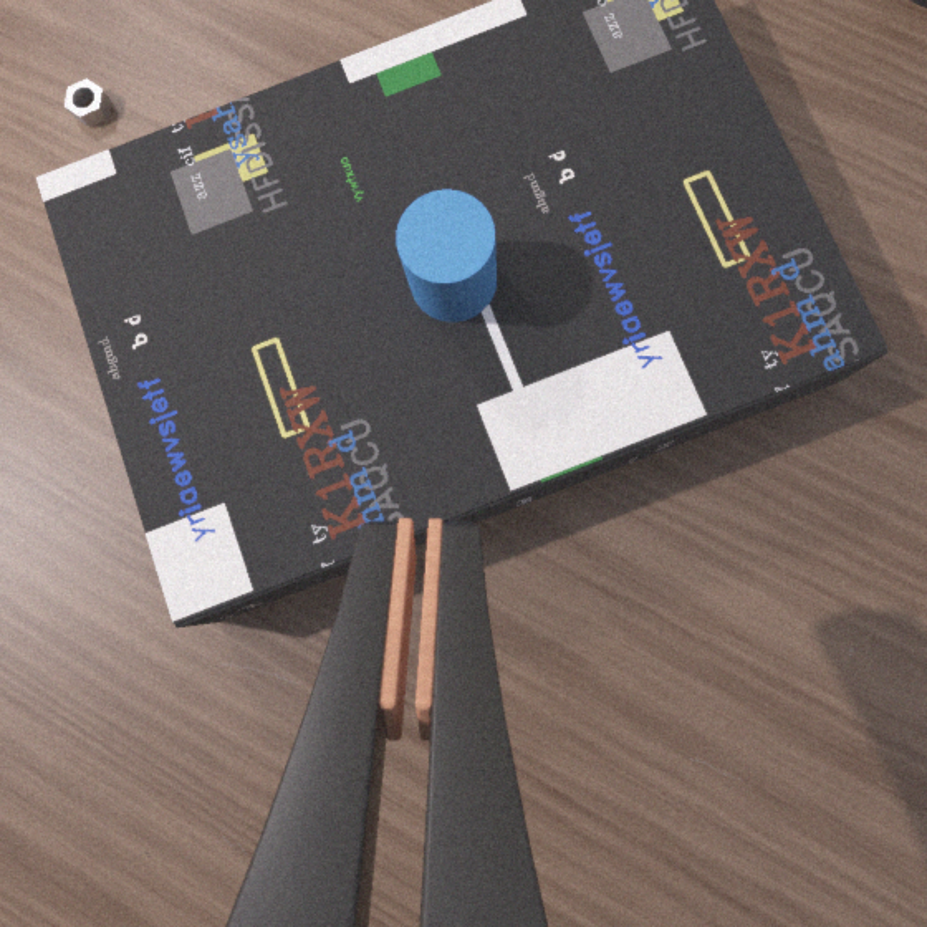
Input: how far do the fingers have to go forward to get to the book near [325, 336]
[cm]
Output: 10.3 centimeters or so.
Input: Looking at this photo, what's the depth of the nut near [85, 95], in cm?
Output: Looks like 27.9 centimeters.
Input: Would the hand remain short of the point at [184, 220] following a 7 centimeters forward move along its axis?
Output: yes
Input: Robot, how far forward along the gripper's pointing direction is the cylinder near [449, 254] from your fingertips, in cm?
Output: Roughly 9.6 centimeters ahead of the tips.
